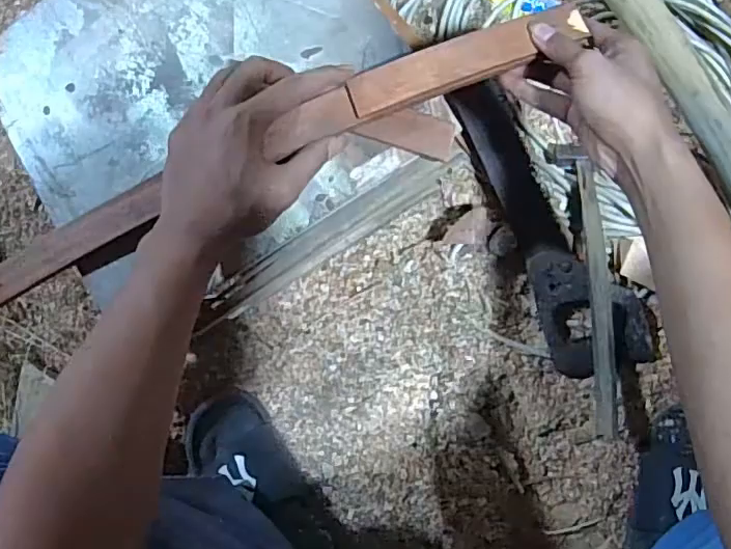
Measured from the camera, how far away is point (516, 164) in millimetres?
597

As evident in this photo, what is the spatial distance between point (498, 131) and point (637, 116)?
0.23 m

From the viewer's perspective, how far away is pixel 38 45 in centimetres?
48.1

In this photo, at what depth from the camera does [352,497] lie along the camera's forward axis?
682mm

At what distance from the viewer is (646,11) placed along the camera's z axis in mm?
513

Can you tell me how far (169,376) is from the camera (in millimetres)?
346

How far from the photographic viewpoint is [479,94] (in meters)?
0.58

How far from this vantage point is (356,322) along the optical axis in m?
0.66

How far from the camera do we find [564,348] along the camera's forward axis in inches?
23.77

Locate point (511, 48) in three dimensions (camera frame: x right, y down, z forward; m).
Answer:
(0.103, -0.163, 0.430)

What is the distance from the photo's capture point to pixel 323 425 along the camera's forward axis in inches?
27.11

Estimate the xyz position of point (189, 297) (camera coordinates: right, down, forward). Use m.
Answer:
(-0.105, 0.012, 0.374)

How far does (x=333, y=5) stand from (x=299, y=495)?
0.49 meters

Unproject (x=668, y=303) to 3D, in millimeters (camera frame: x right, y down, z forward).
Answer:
(174, 12, 338)
